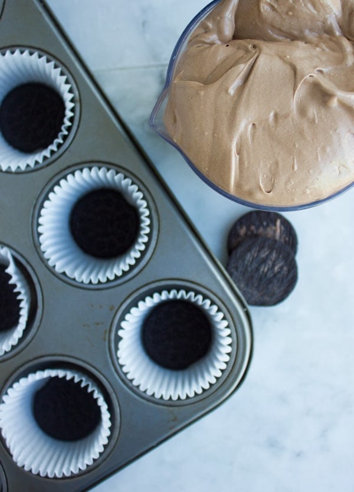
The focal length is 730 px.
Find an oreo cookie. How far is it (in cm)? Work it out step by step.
Pixel: (176, 334)
Edge pixels: (143, 345), (209, 322)
Size in pixels = √((209 - 143)² + (345 - 322)²) = 70 px
Physical size ≈ 4.5 cm
Distance from the camera = focal length × physical size / size in pixels = 730 × 4.5 / 70 = 46.9 cm
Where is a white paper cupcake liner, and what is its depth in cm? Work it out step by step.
Pixel: (62, 235)
Edge pixels: (74, 278), (104, 167)
Size in pixels = √((104 - 74)² + (278 - 167)²) = 115 px
Physical size ≈ 6.9 cm
Distance from the camera = focal length × physical size / size in pixels = 730 × 6.9 / 115 = 43.8 cm
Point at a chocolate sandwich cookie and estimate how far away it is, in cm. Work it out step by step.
Pixel: (104, 223)
Edge pixels: (81, 197), (128, 249)
Size in pixels = √((128 - 81)² + (249 - 197)²) = 70 px
Physical size ≈ 4.4 cm
Distance from the camera = focal length × physical size / size in pixels = 730 × 4.4 / 70 = 45.9 cm
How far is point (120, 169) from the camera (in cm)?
42.4
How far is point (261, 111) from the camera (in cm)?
35.4
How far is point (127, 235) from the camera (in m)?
0.465
